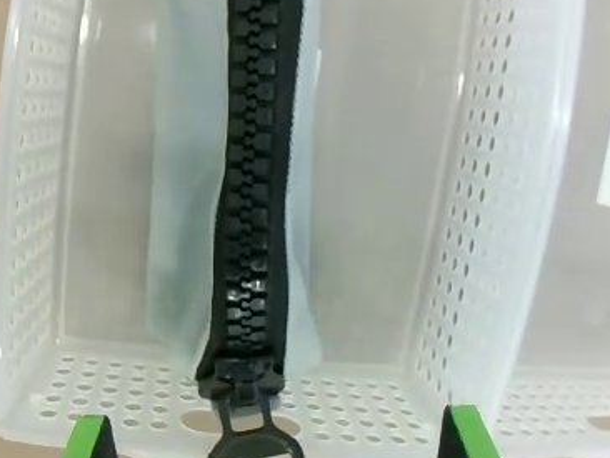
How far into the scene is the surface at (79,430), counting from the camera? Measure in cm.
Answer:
It's 12.3 cm away.
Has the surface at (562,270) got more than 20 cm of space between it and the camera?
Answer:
yes
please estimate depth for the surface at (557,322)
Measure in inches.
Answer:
About 13.2 in.
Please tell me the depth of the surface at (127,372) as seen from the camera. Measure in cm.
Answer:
Approximately 27.3 cm.
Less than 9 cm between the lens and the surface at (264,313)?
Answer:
no
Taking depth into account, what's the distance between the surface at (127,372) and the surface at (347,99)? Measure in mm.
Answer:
My estimate is 168 mm.
